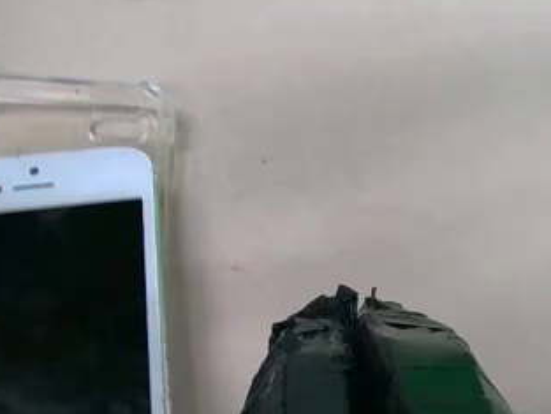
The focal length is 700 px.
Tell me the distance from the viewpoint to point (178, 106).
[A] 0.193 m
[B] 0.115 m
[A] 0.193 m
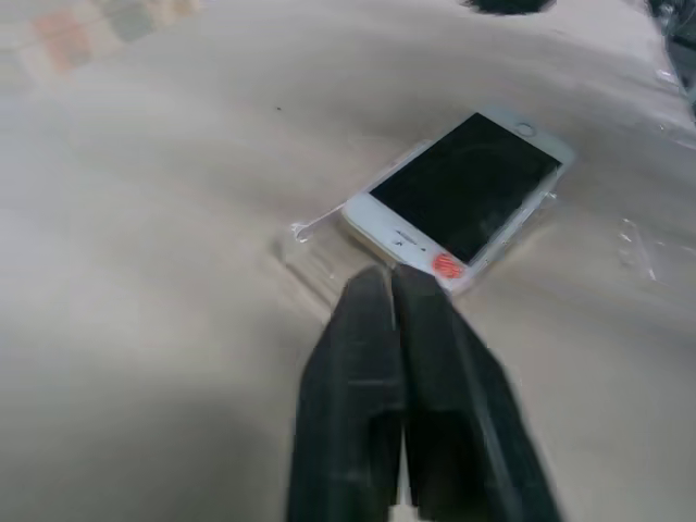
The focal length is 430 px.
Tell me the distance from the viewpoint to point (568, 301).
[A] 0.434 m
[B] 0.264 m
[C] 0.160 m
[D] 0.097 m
[C] 0.160 m
